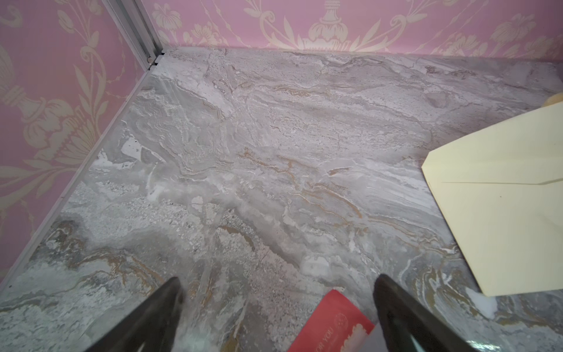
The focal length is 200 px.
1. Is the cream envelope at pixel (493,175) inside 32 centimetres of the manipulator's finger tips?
yep
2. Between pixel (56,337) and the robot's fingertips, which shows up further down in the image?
pixel (56,337)
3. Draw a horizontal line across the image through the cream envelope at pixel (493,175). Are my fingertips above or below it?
below
